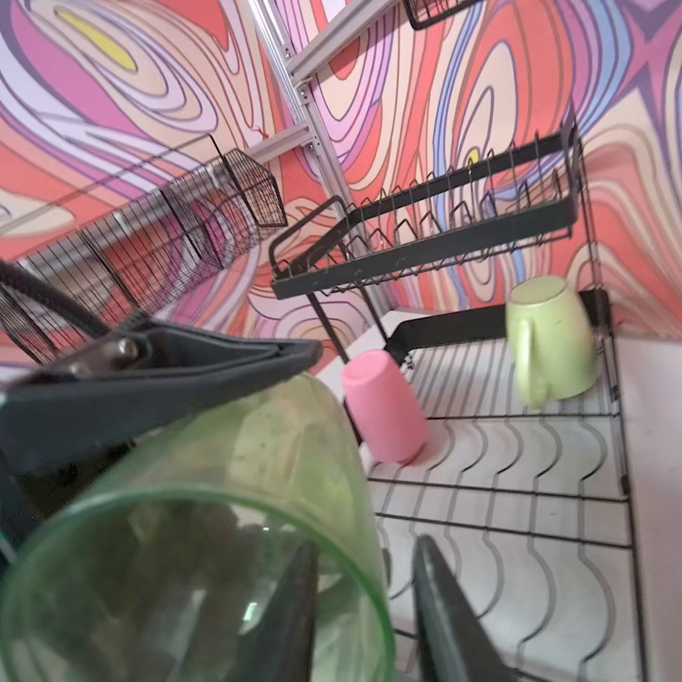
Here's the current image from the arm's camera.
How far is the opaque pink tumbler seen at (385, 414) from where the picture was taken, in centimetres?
40.7 cm.
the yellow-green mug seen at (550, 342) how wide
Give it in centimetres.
8.1 cm.
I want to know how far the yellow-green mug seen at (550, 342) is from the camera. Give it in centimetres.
37.6 cm.
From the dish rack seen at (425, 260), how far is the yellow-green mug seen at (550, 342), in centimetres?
17.9 cm.
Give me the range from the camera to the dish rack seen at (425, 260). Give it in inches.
11.1 in.
